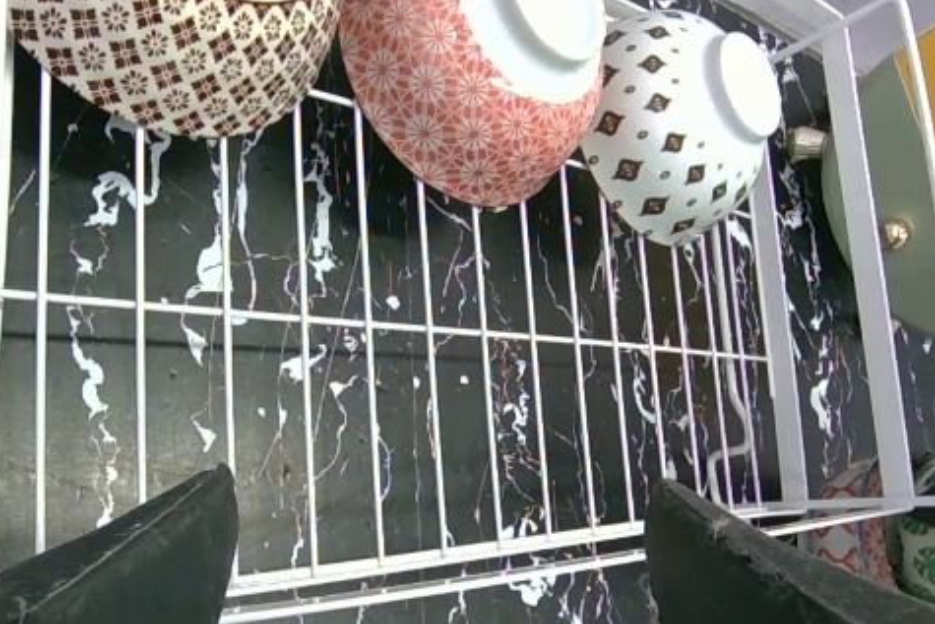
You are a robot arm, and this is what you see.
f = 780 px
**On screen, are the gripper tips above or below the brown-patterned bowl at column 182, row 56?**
Below.

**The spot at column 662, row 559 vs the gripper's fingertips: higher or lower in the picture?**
Lower.

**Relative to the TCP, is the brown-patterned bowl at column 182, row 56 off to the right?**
no

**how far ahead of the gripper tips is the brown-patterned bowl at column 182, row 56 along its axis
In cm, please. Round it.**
About 13 centimetres.

